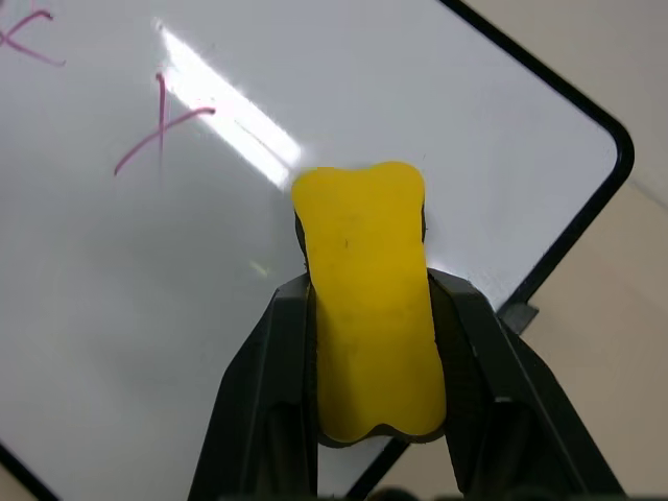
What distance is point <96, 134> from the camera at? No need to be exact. Roughly 13 cm from the viewpoint.
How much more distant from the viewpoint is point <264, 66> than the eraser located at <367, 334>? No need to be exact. That's about 5 cm.
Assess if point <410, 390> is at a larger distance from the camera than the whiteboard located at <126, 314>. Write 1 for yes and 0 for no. 0
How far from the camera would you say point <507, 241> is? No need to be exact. Close to 12 cm.
